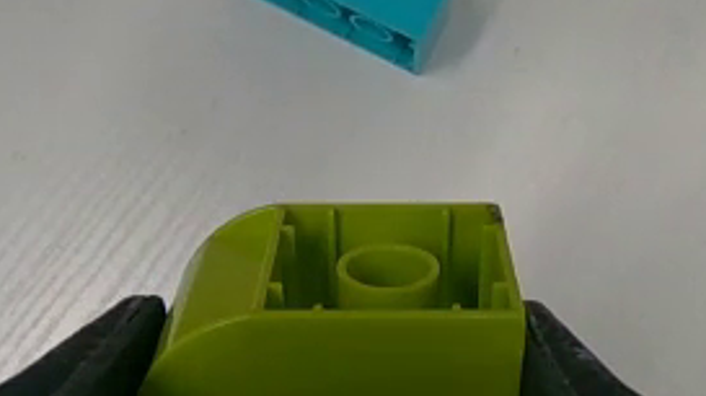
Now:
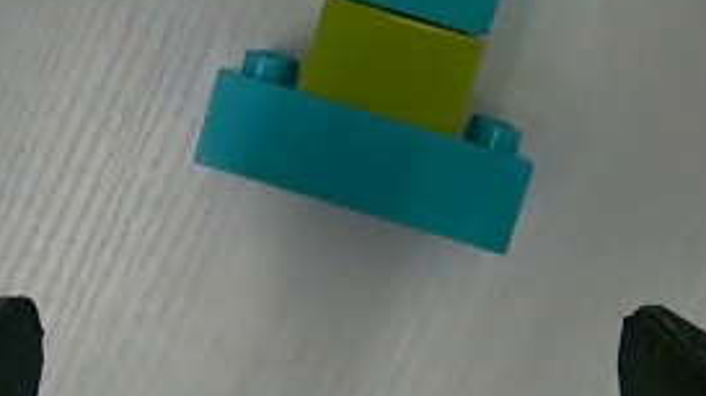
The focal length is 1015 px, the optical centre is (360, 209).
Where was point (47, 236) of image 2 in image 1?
[76, 24]
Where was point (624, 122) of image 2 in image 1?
[530, 14]
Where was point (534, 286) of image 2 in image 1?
[444, 125]
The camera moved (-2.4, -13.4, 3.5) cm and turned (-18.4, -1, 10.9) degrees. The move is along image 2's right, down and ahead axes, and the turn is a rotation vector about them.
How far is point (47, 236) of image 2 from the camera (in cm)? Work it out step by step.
Match in image 1: (76, 24)
Lens distortion: small
With the camera's turn undone = (76, 24) rotated by (18.4, 1, -10.9) degrees = (-1, -277)
Parallax in y = -277 - 236 = -513 px
Pixels from centre = -277 - 209 = -486 px
Depth = (focal length * move down - pixels from centre * move ahead) / parallax = (1015 * (-13.4) - (-486) * 3.5) / (-513) = (-13601 - (-1701)) / (-513) = -11900 / (-513) = 23.2 cm
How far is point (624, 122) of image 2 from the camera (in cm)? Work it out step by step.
Match in image 1: (530, 14)
Lens distortion: small
With the camera's turn undone = (530, 14) rotated by (18.4, 1, -10.9) degrees = (493, -396)
Parallax in y = -396 - 122 = -518 px
Pixels from centre = -396 - 209 = -605 px
Depth = (focal length * move down - pixels from centre * move ahead) / parallax = (1015 * (-13.4) - (-605) * 3.5) / (-518) = (-13601 - (-2117.5)) / (-518) = -11483.5 / (-518) = 22.2 cm
